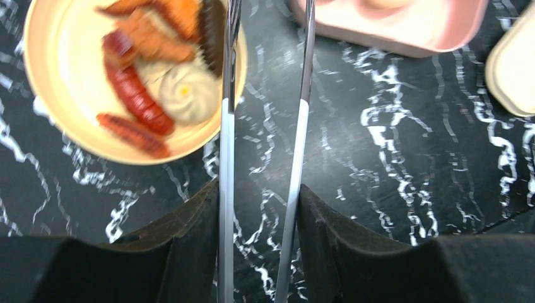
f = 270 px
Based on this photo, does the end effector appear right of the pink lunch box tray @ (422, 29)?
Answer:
No
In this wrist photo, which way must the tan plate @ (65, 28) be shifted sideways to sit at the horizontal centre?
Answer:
Right
